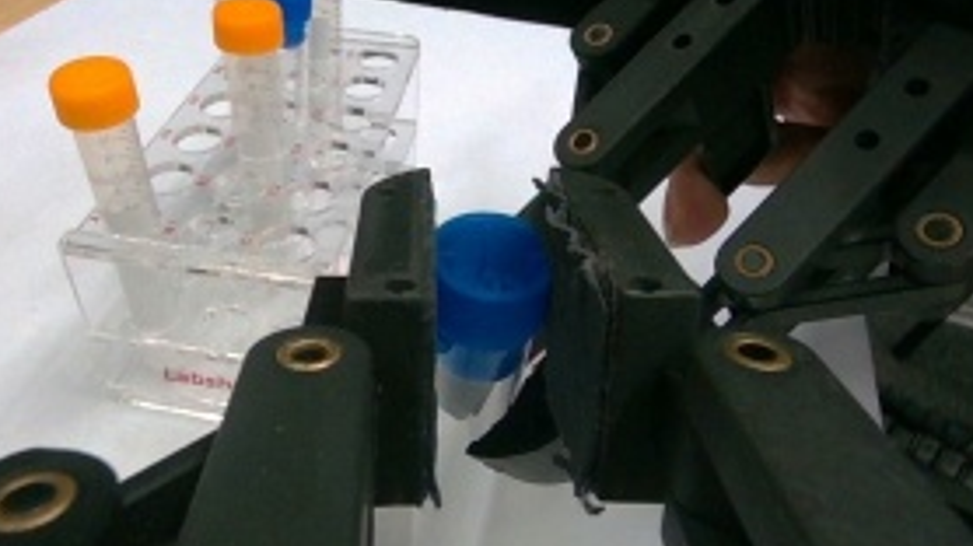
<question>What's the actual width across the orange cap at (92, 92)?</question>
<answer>roughly 0.020 m</answer>
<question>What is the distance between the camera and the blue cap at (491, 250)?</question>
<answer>Its depth is about 0.096 m.</answer>
